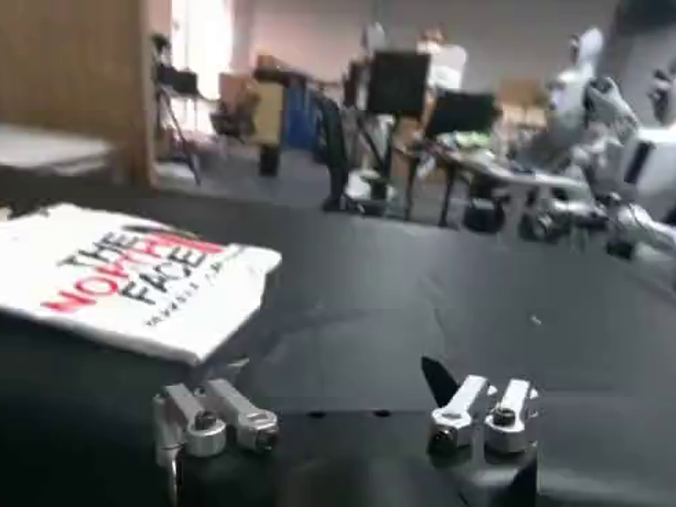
estimated depth of the spot at [17, 295] (m): 0.34
pixel of the T-shirt: [81, 270]
est. distance the spot at [421, 77] to the spot at [54, 134] (m): 1.77
